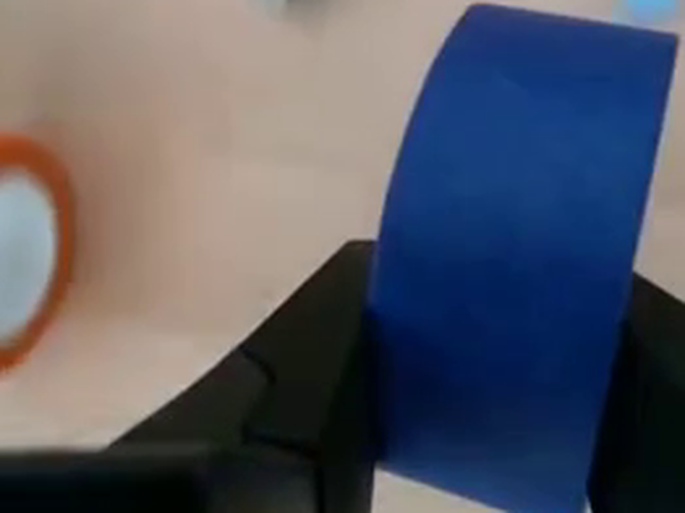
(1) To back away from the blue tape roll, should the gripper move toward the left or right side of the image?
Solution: Left
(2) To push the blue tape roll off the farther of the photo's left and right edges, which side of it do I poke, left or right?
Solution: Right
